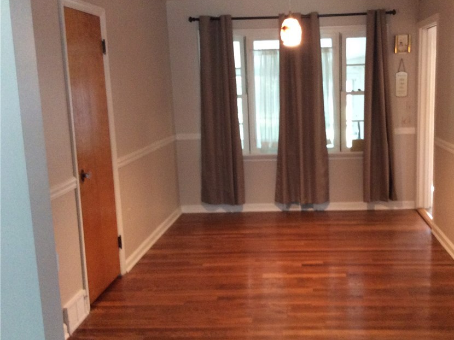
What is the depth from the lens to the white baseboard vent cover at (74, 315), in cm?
336.6
